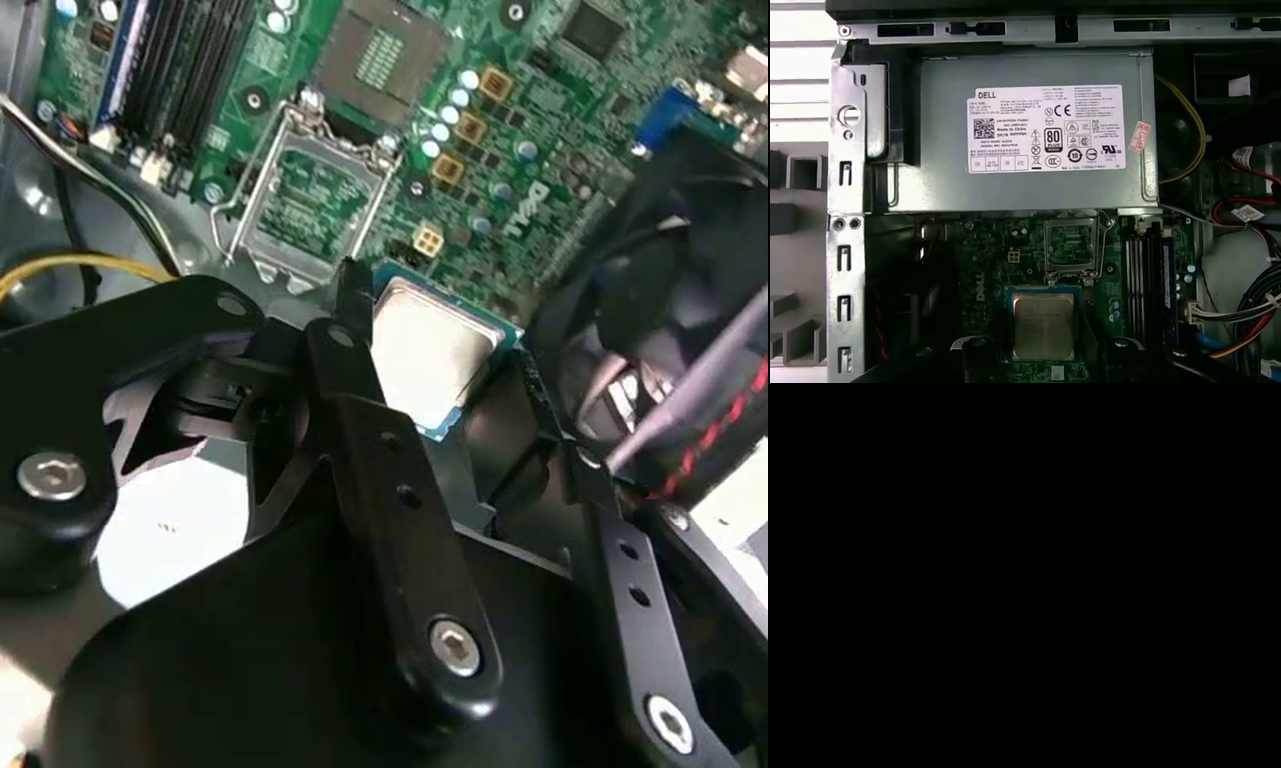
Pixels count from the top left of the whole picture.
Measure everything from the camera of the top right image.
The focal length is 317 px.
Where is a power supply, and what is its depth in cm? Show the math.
Position in the image: (1033, 129)
Edge pixels: (921, 132), (1154, 127)
Size in pixels = √((1154 − 921)² + (132 − 127)²) = 233 px
True size ≈ 11.6 cm
Depth = focal length × true size / size in pixels = 317 × 11.6 / 233 = 15.8 cm
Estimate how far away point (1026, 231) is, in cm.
29.4
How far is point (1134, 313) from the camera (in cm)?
29.1
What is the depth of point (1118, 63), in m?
0.158
